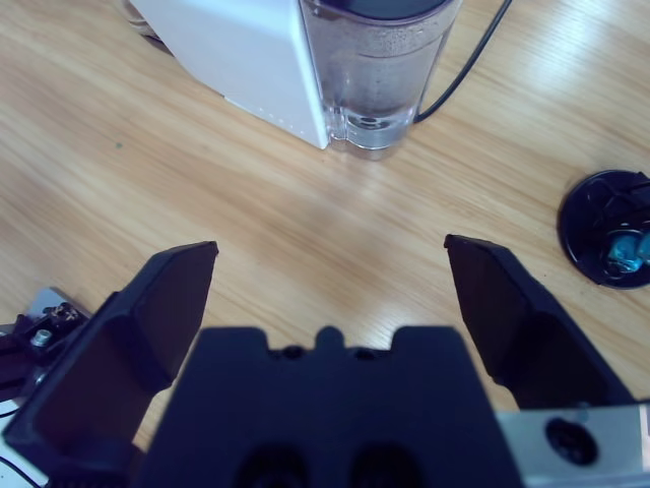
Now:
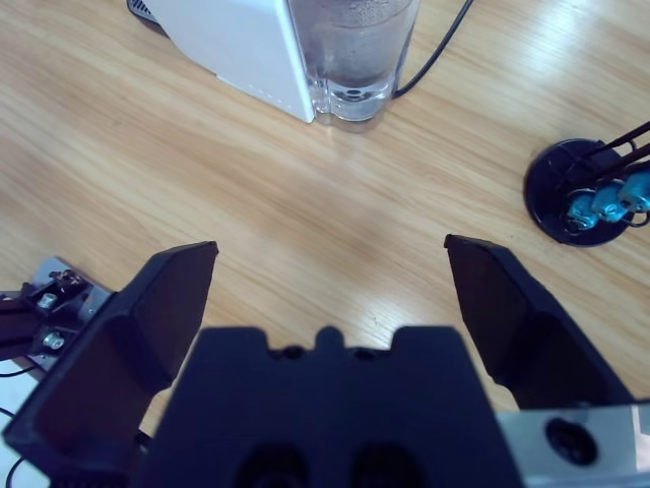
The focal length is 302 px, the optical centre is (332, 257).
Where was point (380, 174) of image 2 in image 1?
[399, 204]
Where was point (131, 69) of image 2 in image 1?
[135, 89]
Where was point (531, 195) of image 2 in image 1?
[566, 231]
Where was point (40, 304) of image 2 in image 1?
[33, 342]
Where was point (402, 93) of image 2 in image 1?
[424, 117]
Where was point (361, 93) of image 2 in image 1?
[379, 121]
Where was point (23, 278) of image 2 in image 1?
[19, 308]
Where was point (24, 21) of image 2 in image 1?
[25, 36]
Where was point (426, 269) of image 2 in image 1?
[449, 310]
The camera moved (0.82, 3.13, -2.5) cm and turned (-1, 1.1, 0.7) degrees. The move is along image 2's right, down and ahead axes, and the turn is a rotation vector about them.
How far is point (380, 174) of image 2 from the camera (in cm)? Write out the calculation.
Same point in image 1: (399, 204)
Lens distortion: small
Corrected for the turn = (399, 204) rotated by (1, -1.1, -0.7) degrees = (392, 198)
Disparity in y = 198 − 174 = 24 px
Pixels from centre = 198 − 257 = -59 px
Depth = (focal length × move down − pixels from centre × move ahead) / disparity = (302 × 3.13 − (-59) × (-2.5)) / 24 = (945.26 − 147.5) / 24 = 797.76 / 24 = 33.2 cm
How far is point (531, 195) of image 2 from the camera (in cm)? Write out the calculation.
Same point in image 1: (566, 231)
Lens distortion: small
Corrected for the turn = (566, 231) rotated by (1, -1.1, -0.7) degrees = (557, 223)
Disparity in y = 223 − 195 = 28 px
Pixels from centre = 223 − 257 = -34 px
Depth = (focal length × move down − pixels from centre × move ahead) / disparity = (302 × 3.13 − (-34) × (-2.5)) / 28 = (945.26 − 85) / 28 = 860.26 / 28 = 30.7 cm
